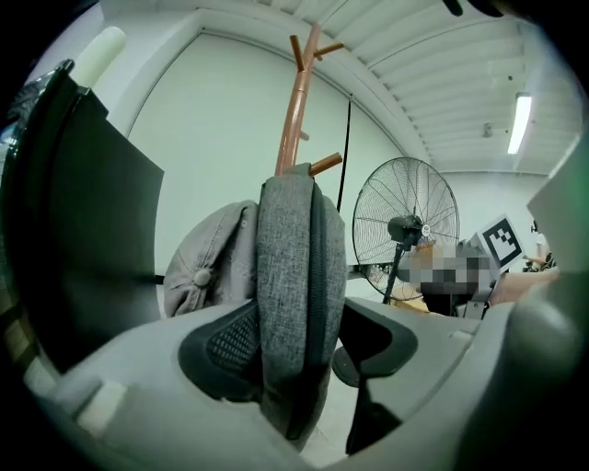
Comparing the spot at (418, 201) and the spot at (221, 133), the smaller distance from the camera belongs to the spot at (418, 201).
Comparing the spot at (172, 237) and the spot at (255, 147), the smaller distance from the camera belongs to the spot at (172, 237).
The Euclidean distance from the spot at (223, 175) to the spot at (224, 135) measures 276 mm.
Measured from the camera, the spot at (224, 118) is 708 mm away.
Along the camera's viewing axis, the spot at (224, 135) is 734 mm out.
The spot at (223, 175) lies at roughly 776 mm from the camera.
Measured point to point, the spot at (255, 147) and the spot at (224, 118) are 306 mm apart.
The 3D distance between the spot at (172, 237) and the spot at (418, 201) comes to 1435 mm.
